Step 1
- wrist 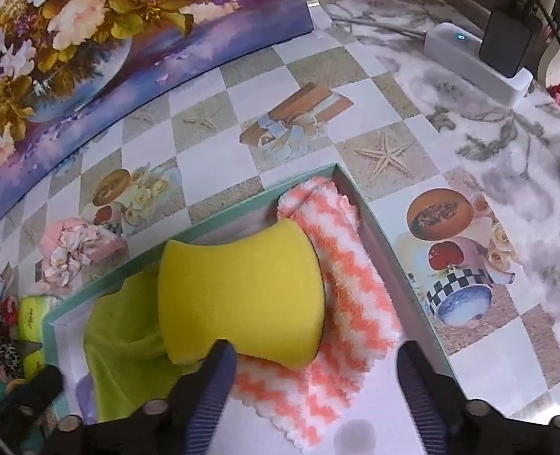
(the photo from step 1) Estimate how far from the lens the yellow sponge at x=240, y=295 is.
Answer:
15.9 cm
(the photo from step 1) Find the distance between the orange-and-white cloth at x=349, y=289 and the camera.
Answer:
16.3 cm
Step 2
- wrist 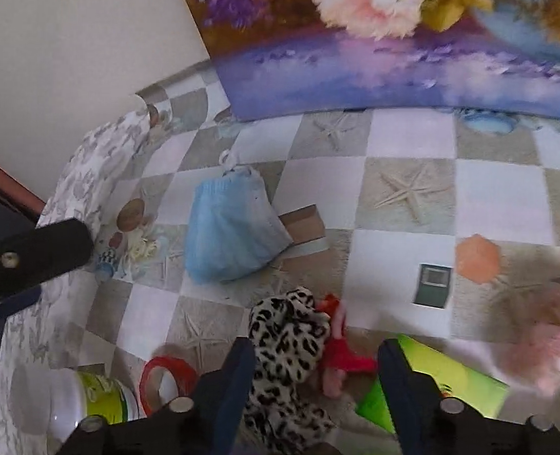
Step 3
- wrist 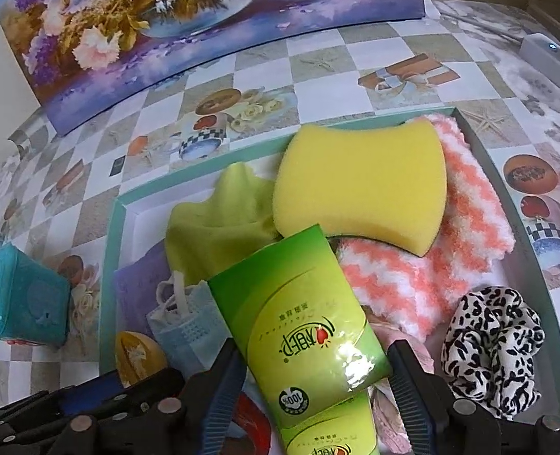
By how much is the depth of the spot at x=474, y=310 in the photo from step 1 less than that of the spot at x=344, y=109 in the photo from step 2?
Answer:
8.5 cm
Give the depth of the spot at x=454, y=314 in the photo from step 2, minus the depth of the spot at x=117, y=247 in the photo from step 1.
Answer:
-9.9 cm
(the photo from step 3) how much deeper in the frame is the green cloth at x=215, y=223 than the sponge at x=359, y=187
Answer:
4.3 cm
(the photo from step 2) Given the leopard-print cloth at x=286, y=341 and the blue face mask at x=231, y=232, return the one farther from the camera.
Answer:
the blue face mask
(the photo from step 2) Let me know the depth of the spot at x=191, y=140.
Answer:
34.4 cm
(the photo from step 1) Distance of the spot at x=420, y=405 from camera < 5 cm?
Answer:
no
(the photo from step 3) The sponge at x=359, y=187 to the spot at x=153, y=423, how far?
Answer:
14.3 cm
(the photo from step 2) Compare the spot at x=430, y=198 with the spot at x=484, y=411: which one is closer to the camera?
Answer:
the spot at x=484, y=411
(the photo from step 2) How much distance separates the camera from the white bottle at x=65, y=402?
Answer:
15.4 cm
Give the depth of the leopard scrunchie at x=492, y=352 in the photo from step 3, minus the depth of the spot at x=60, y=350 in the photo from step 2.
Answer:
-17.2 cm
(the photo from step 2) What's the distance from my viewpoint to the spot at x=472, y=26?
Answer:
16.0 cm
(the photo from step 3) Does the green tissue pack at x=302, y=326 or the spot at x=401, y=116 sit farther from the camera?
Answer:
the spot at x=401, y=116
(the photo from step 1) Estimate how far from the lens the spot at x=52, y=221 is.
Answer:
31.2 cm
